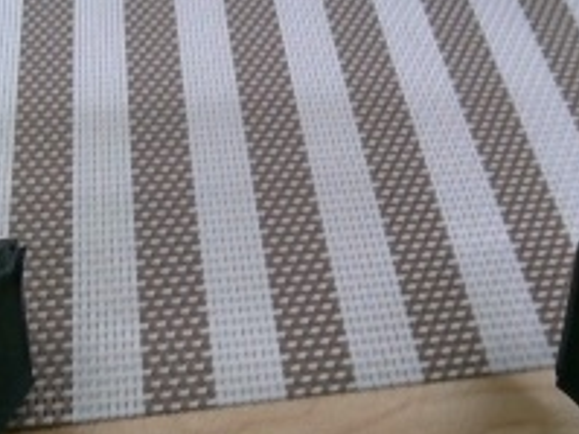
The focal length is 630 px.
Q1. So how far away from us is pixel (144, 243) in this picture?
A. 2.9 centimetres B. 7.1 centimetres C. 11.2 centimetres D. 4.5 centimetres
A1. C. 11.2 centimetres

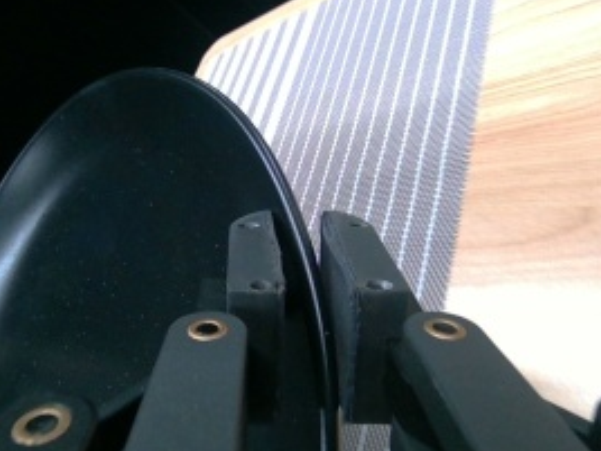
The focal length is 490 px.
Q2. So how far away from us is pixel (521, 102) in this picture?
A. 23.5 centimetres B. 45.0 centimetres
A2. A. 23.5 centimetres

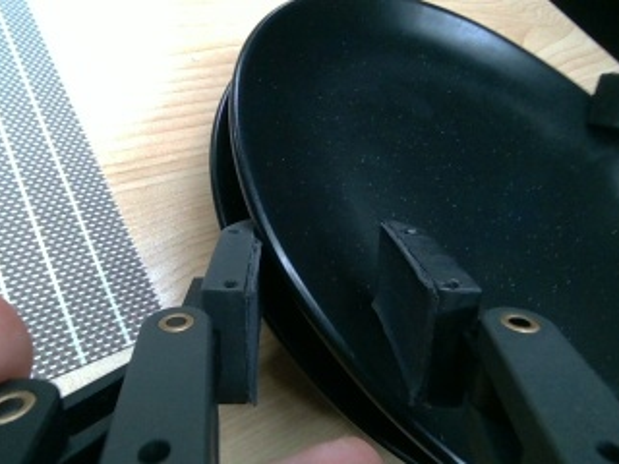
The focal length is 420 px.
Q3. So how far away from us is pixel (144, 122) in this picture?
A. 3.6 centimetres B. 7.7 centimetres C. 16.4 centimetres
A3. C. 16.4 centimetres

